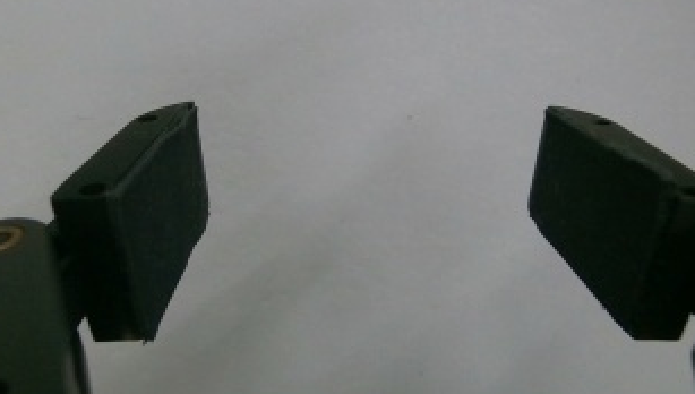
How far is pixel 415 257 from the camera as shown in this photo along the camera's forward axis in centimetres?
15.1

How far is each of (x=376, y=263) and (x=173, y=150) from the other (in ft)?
0.251

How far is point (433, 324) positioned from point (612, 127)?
74 millimetres

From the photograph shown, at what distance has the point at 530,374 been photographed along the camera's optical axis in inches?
5.52

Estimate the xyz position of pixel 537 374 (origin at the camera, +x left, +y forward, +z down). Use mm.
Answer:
(-54, 140, 50)

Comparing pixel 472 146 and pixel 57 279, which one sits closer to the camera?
pixel 57 279

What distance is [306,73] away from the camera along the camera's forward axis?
17.4 centimetres

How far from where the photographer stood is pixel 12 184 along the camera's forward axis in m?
0.149

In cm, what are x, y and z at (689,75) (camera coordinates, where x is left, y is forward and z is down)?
(-13.2, 18.8, -4.7)

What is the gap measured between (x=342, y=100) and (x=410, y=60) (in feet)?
0.103

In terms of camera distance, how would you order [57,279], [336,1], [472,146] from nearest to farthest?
[57,279], [472,146], [336,1]

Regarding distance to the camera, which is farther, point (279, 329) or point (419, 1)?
point (419, 1)

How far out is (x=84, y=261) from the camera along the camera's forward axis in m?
0.074

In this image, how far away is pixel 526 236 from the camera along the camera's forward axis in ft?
0.514

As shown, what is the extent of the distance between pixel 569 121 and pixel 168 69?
13.2 centimetres

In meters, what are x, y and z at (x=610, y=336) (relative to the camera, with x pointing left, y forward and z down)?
(-0.078, 0.147, 0.041)

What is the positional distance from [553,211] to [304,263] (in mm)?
73

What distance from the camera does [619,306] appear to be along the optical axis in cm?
8.7

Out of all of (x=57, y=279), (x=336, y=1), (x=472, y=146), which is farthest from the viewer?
(x=336, y=1)

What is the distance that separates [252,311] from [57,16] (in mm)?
130

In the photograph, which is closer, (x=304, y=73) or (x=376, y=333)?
(x=376, y=333)

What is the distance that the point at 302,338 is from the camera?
13.9 cm

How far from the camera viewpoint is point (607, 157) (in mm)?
88
